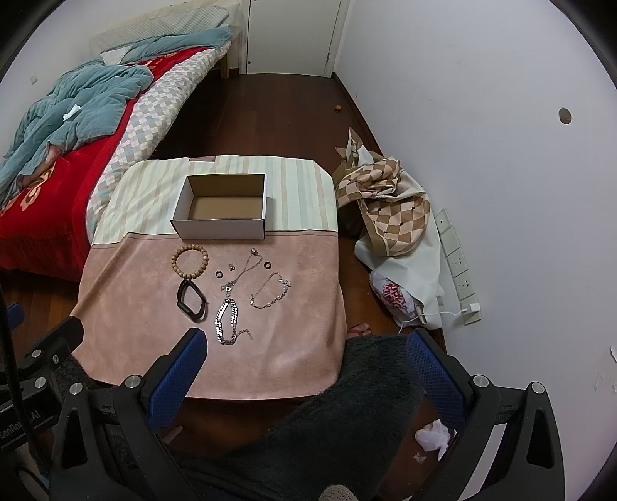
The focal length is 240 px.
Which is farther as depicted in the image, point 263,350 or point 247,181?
point 247,181

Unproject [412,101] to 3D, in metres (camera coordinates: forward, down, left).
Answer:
(0.857, -0.763, -0.501)

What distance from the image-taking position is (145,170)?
0.507 metres

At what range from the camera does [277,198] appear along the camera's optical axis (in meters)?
0.521

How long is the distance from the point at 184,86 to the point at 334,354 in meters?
1.241

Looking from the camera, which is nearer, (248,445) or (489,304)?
(248,445)

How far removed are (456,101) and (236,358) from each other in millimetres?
1037

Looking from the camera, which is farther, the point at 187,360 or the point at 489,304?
the point at 489,304

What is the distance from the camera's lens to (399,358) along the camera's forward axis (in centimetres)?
31.7

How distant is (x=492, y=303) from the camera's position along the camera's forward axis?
0.580 metres

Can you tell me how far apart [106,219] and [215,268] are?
34.2 cm

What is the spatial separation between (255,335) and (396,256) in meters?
0.632

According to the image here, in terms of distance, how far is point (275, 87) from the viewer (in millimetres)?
1637

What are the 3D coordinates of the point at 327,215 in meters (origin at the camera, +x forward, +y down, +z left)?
(0.518, -0.102, -0.045)

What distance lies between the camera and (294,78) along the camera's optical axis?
177.6cm

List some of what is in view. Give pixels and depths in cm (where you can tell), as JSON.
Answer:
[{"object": "black band", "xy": [192, 297]}, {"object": "power strip", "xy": [459, 266], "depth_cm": 73.2}, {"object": "small table", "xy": [301, 347], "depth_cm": 38.9}, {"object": "thin silver bracelet", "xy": [271, 291]}, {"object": "thick silver chain", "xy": [228, 316]}, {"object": "open white box", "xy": [222, 208], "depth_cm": 48.6}]

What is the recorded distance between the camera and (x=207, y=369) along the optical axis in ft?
1.142

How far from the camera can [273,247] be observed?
18.35 inches
